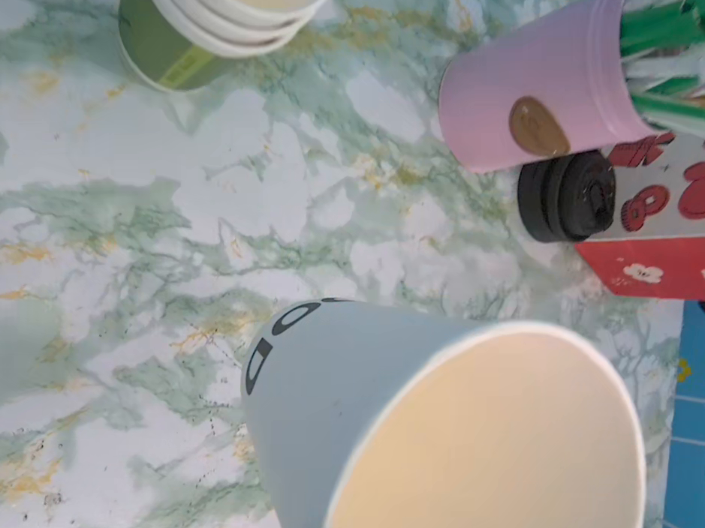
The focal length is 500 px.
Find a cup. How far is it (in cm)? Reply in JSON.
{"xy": [534, 98], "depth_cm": 37.5}
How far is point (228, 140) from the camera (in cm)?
35.0
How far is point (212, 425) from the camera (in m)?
0.35
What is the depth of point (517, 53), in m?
0.39
